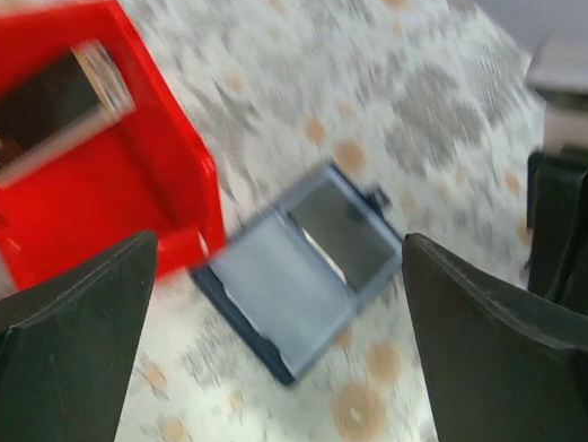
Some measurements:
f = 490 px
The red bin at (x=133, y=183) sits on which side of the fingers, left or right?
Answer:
For the red bin, it's left.
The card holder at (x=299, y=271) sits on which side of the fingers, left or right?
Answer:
For the card holder at (x=299, y=271), it's right.
